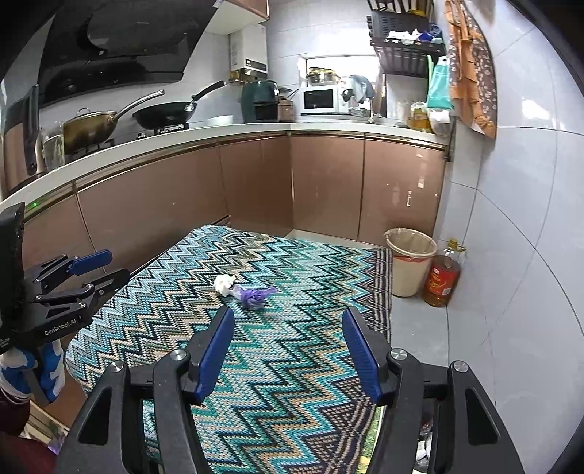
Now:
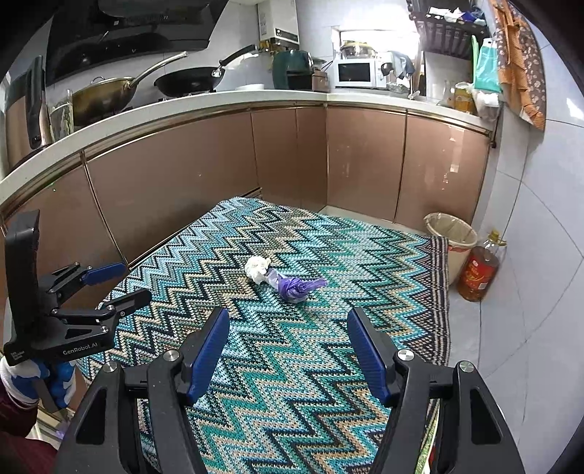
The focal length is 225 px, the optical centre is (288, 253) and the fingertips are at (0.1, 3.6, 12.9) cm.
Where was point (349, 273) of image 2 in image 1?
[300, 284]
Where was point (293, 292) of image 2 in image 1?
[253, 301]
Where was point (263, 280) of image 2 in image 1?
[228, 293]
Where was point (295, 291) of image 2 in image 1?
[254, 300]
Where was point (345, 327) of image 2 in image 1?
[296, 326]
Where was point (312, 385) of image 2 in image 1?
[269, 371]
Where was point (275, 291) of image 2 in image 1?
[238, 302]
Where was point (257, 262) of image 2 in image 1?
[224, 279]
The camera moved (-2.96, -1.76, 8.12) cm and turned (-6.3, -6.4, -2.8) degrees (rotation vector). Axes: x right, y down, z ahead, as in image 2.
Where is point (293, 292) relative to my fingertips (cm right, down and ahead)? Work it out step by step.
Same point in image 1: (253, 301)
Lens distortion: small
Without the rotation = (253, 301) rotated by (6.3, 6.4, 2.8) degrees = (277, 274)
Parallax in y = 274 − 292 = -18 px
Pixels from centre = 274 − 253 = 21 px
Depth = (focal length × move down − pixels from centre × move ahead) ÷ parallax = (225 × (-1.76) − 21 × 8.12) ÷ (-18) = (-396 − 170.52) ÷ (-18) = -566.52 ÷ (-18) = 31.5 cm
Right of the camera = (x − centre x) × depth ÷ focal length = (293 − 288) × 31.5 ÷ 225 = 0.7 cm
Down from the camera = (y − centre y) × depth ÷ focal length = (292 − 253) × 31.5 ÷ 225 = 5.5 cm
Offset = (right, down, depth) − fingertips = (0.7, 5.5, 31.5) − (0.1, 3.6, 12.9) = (0.6, 1.9, 18.6) cm
Would the fingertips close on that exact spot? no
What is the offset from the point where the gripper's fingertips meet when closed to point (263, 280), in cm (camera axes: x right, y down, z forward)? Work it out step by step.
Same point in image 1: (228, 293)
Lens distortion: too large to triangulate
Depth by eye ≈ 37.2 cm
Right of the camera = (x − centre x) × depth ÷ focal length = (263 − 288) × 37.2 ÷ 225 = -4.1 cm
Down from the camera = (y − centre y) × depth ÷ focal length = (280 − 253) × 37.2 ÷ 225 = 4.5 cm
Offset = (right, down, depth) − fingertips = (-4.1, 4.5, 37.2) − (0.1, 3.6, 12.9) = (-4.2, 0.9, 24.3) cm
Would the fingertips close on that exact spot? no
